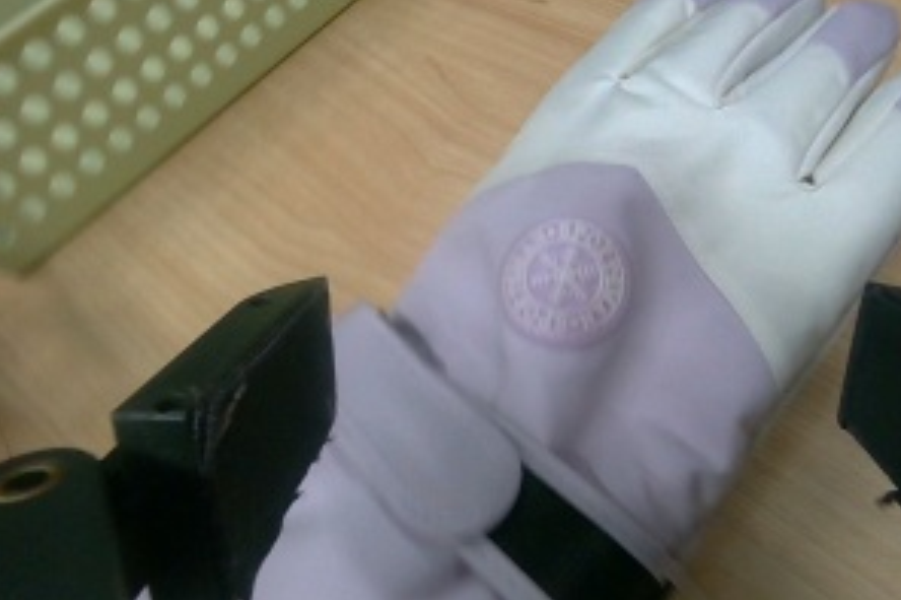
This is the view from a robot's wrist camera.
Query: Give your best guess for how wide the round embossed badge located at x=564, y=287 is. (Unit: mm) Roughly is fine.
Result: 27 millimeters
